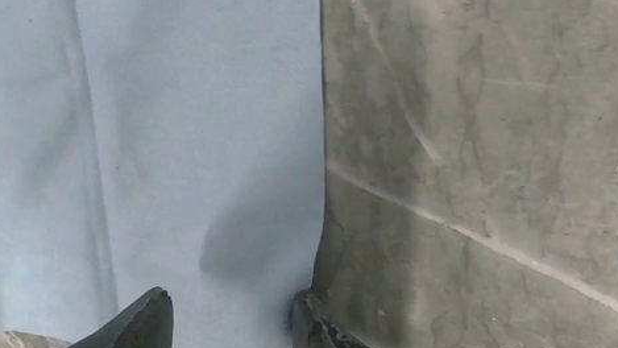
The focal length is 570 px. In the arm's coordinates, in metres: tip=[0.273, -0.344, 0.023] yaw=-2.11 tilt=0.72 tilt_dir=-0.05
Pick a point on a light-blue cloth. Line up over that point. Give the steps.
Light-blue cloth: pixel (117, 30)
Going straight down, the gripper lands at: (245, 286)
Error right in the picture: about -0.036 m
Error up in the picture: about 0.067 m
Picture right, in the arm's axes = (cos(yaw), sin(yaw)) = (cos(-2.11), sin(-2.11)) = (-0.513, -0.858)
Picture up, in the arm's axes = (-sin(yaw), cos(yaw)) = (0.858, -0.513)
Move = error right * picture right + error up * picture up = -0.036 * (-0.513, -0.858) + 0.067 * (0.858, -0.513) = (0.076, -0.003) m
Goal = tip + move = (0.273, -0.344) + (0.076, -0.003) = (0.349, -0.347) m
Distance to move = sqrt(0.076^2 + (-0.003)^2) = 0.076 m
Lined up before moving (within 0.02 m)? 0.076 >= 0.02, so no
